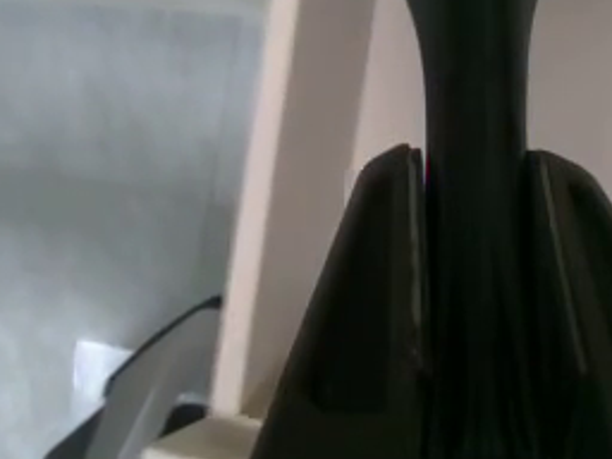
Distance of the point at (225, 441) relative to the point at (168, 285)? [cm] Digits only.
70.8
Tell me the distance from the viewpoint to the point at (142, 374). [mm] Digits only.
851
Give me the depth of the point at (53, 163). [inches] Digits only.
46.8
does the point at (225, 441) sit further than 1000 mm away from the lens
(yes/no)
no
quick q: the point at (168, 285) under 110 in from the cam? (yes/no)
yes
